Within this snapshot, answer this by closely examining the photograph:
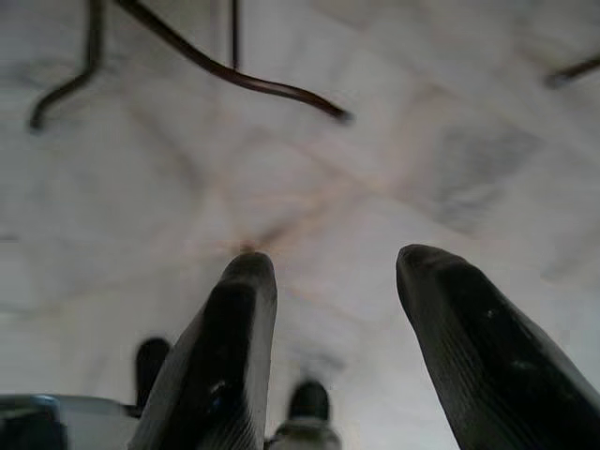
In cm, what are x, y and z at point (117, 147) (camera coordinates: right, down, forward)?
(-40.0, -16.6, 82.6)

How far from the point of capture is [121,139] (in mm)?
829

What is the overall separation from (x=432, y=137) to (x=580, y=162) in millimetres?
317

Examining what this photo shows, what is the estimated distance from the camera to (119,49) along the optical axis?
0.87 metres

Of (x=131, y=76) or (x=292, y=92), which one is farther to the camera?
(x=131, y=76)

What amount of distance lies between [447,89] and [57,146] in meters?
0.86

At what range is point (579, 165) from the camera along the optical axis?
2.605 ft

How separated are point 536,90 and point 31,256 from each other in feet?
3.70

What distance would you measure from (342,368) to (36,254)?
0.67 metres

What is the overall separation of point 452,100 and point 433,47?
132mm

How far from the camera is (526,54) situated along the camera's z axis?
2.699 ft

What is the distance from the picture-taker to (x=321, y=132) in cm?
79.8

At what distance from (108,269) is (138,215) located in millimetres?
124

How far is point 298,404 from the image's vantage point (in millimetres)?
620

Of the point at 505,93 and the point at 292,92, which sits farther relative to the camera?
the point at 505,93

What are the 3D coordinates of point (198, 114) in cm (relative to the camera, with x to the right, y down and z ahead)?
(-22.4, -23.8, 82.9)

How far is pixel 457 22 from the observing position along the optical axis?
843mm

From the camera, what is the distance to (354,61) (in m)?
0.83

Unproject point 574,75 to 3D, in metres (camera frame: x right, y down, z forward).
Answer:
(0.561, -0.304, 0.771)

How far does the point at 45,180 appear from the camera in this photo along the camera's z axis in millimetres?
821

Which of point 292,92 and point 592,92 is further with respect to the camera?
point 592,92
